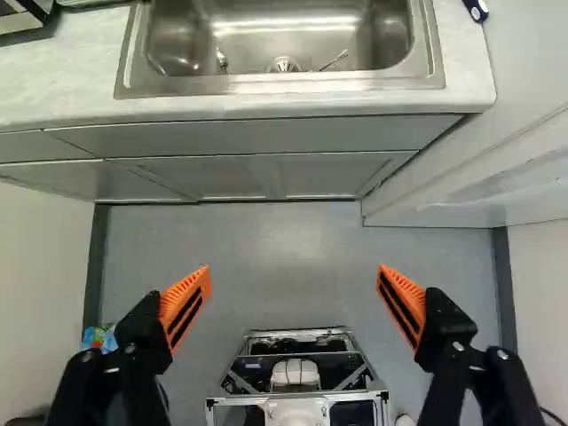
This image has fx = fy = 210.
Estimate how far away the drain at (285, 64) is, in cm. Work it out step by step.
Actual size ≈ 8.8 cm
Opposite edges: (270, 64), (299, 64)
Size in the image = 299 − 270 = 29 px
Distance from the camera = focal length × actual size ÷ size in the image = 210 × 8.8 ÷ 29 = 63.7 cm
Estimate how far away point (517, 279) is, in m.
1.042
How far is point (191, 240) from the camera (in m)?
1.230
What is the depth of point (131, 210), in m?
1.256
